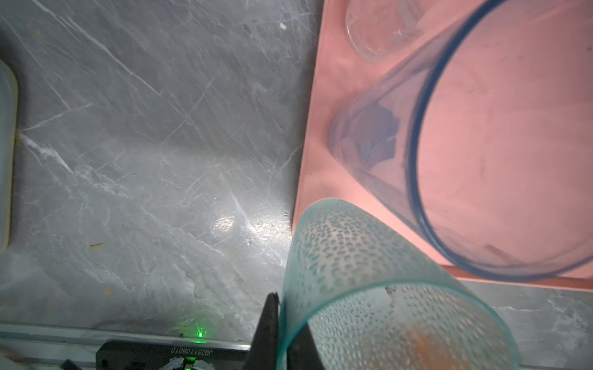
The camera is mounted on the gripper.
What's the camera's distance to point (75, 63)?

Point (75, 63) sits about 171 mm away.

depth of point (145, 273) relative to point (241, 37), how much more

Approximately 41 mm.

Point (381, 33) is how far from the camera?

I'd estimate 174 mm.

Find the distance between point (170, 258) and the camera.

I'd estimate 212 mm.

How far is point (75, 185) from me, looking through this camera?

About 192 mm.

